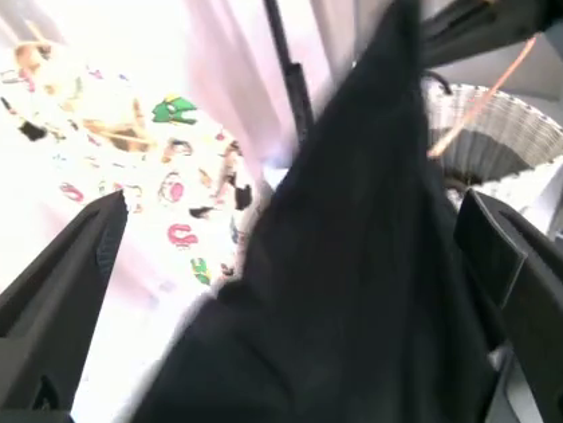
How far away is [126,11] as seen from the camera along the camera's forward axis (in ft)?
2.920

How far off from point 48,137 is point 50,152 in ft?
0.096

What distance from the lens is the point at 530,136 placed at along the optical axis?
1.059 m

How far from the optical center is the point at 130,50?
951 mm

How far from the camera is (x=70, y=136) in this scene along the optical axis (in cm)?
53.0

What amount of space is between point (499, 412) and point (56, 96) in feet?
1.828

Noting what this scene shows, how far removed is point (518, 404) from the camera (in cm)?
39.7

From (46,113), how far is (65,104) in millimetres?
31

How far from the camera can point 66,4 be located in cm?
80.2

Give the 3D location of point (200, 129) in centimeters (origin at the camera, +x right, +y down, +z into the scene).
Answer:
(-9.7, -9.7, 51.7)

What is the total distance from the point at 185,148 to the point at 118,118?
0.282ft

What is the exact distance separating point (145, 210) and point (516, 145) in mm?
925

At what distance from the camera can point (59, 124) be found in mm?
515

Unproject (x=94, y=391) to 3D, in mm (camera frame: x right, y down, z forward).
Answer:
(-559, 536, 1267)

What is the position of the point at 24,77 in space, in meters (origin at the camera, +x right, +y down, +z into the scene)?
(-0.285, -0.149, 0.469)

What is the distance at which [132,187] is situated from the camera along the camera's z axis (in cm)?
59.8

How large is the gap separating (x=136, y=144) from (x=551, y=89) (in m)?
1.574

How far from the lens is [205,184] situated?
0.583 m
